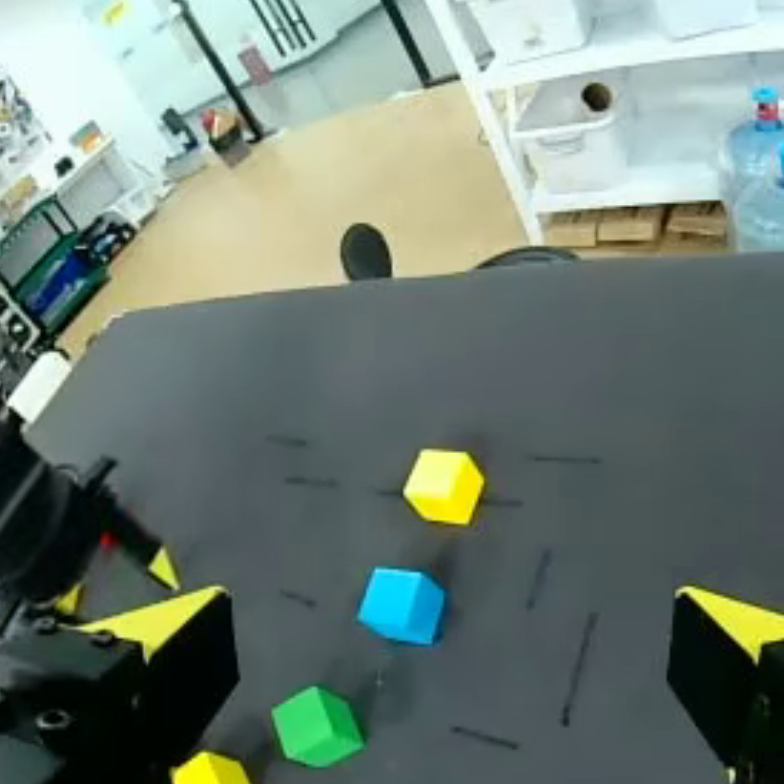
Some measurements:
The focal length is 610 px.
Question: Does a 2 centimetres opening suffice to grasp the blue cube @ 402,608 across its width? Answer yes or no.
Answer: No.

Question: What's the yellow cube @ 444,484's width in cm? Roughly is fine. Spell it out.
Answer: Four centimetres.

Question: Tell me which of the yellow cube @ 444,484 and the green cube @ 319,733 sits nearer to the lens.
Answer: The green cube.

